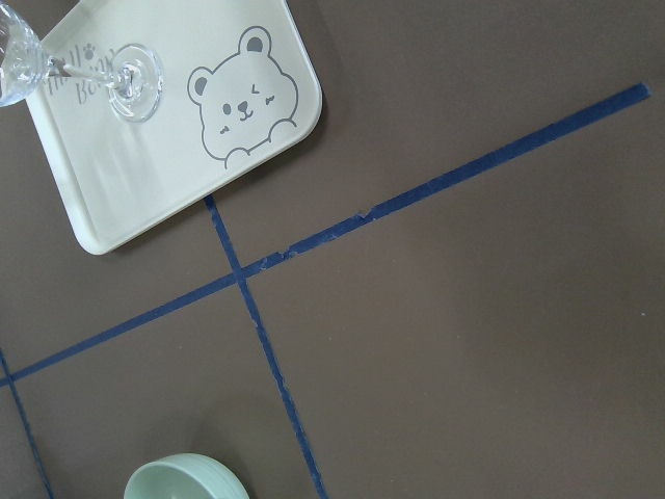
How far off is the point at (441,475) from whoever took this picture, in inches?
That's 14.3 inches.
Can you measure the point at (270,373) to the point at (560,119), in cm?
Around 30.0 centimetres.
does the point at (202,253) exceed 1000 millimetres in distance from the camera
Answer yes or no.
No
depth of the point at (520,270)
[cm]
It's 32.0 centimetres away.
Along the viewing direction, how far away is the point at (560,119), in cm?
Its depth is about 29.8 centimetres.
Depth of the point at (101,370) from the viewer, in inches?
That's 20.5 inches.
